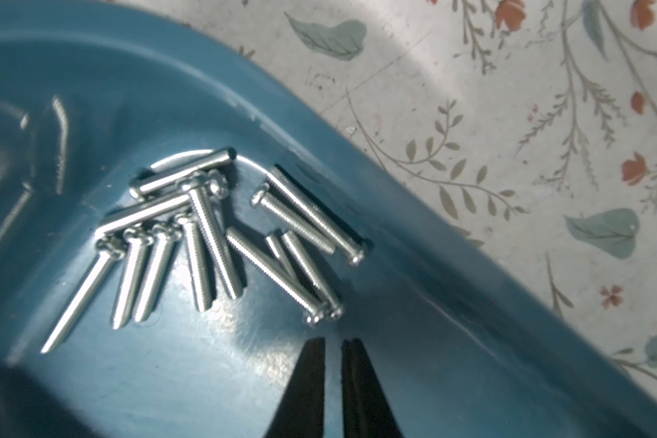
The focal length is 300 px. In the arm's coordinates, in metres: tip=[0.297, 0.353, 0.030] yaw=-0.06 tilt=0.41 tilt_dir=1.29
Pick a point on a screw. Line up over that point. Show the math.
Screw: pixel (109, 248)
Going straight down, the gripper lands at: (336, 328)
Error right in the picture ≈ -0.074 m
Error up in the picture ≈ 0.032 m
Picture right, in the arm's axes = (cos(yaw), sin(yaw)) = (cos(-0.06), sin(-0.06)) = (0.998, -0.060)
Picture up, in the arm's axes = (-sin(yaw), cos(yaw)) = (0.060, 0.998)
Move = error right × picture right + error up × picture up = -0.074 × (0.998, -0.060) + 0.032 × (0.060, 0.998) = (-0.072, 0.036) m
Target = tip + move = (0.297, 0.353) + (-0.072, 0.036) = (0.225, 0.389) m
Length of the move = √((-0.072)² + 0.036²) = 0.080 m
Lined up before moving (within 0.02 m)? 0.080 ≥ 0.02, so no
